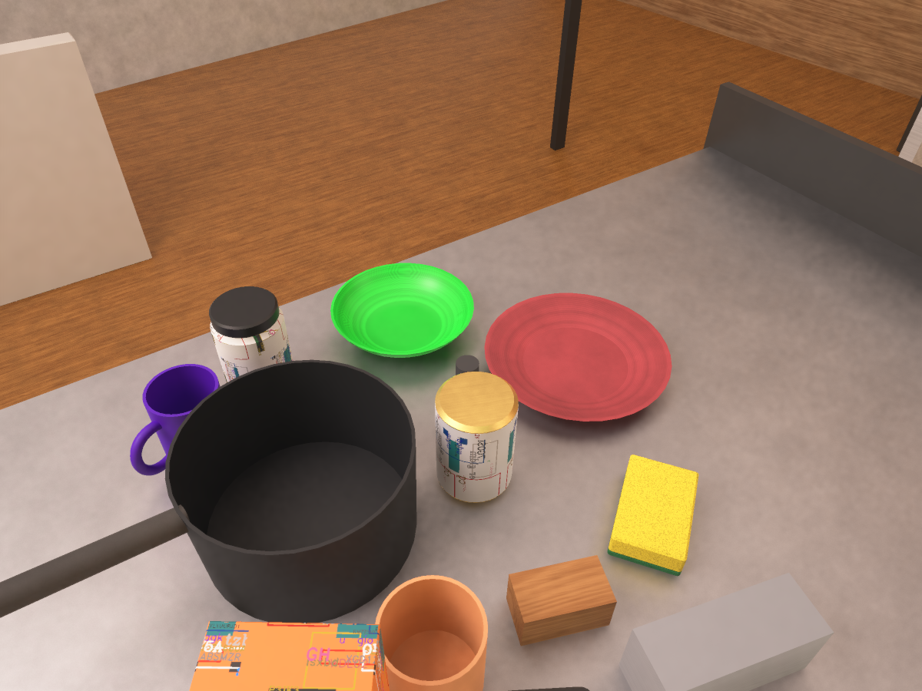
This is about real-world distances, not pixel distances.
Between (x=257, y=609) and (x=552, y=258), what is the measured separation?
59.0 cm

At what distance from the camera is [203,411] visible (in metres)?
0.613

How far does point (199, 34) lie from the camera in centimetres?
339.0

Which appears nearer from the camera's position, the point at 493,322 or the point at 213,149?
the point at 493,322

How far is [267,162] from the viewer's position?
2.776 m

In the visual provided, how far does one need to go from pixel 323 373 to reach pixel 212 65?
333.2 centimetres

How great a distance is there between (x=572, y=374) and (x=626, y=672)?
1.086 ft

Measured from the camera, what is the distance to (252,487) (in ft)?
2.229

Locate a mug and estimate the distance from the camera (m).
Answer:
(433, 636), 0.575 m

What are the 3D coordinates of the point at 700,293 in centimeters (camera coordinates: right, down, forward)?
(30.9, -6.7, 91.1)

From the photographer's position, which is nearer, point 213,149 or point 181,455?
point 181,455

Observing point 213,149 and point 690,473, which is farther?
point 213,149

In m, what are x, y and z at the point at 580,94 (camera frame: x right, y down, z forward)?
(0.553, -1.160, 3.267)

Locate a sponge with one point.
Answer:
[655, 515]

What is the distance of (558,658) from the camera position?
0.566 m

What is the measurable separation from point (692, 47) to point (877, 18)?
0.840 meters

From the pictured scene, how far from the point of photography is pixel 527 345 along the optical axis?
82.9cm

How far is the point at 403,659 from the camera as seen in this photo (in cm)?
56.0

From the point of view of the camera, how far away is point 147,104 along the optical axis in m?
3.144
